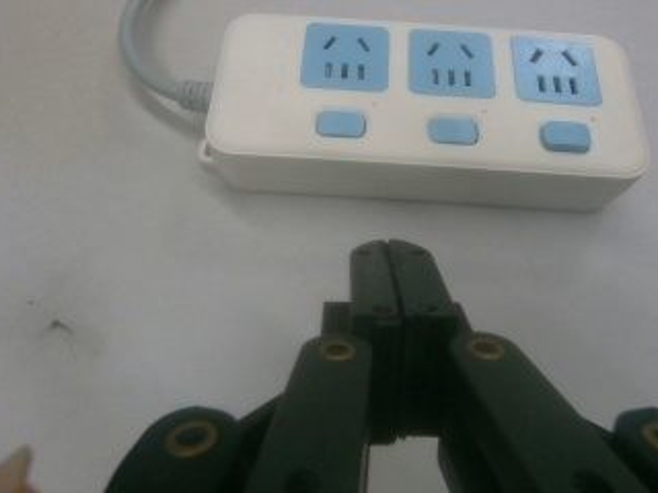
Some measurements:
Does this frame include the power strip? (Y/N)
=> Y
